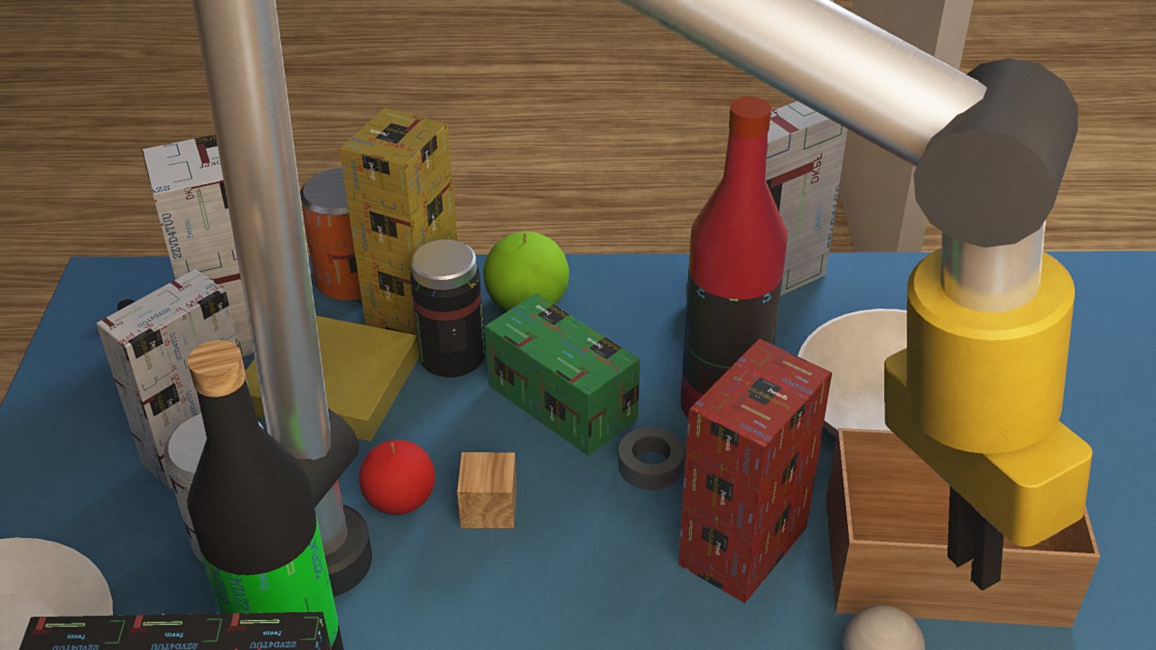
As the crow flies, the box at pixel x=396, y=208 to the bottle at pixel x=733, y=258 is 30 cm.
As the crow flies, the spot at pixel x=40, y=272 to the block at pixel x=487, y=490 is 177 cm.
As the crow flies, the spot at pixel x=172, y=168 to the spot at pixel x=997, y=351 is 75 cm.
As the crow flies, the spot at pixel x=517, y=262 to the spot at pixel x=655, y=514 is 28 cm.
As the crow flies, the spot at pixel x=767, y=396 to the spot at pixel x=610, y=380 is 19 cm.
Relative to the camera, the spot at pixel x=517, y=262 is deeper than the block at pixel x=487, y=490 by 17 cm.
The box at pixel x=396, y=208 and the spot at pixel x=997, y=351 differ in depth, and the closer of them is the spot at pixel x=997, y=351.
